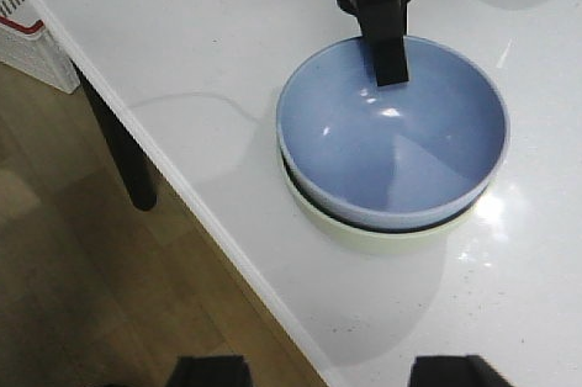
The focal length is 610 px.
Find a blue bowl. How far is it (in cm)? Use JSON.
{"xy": [392, 158], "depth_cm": 40.1}
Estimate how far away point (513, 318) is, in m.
0.384
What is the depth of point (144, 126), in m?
0.445
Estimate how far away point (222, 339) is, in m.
1.186
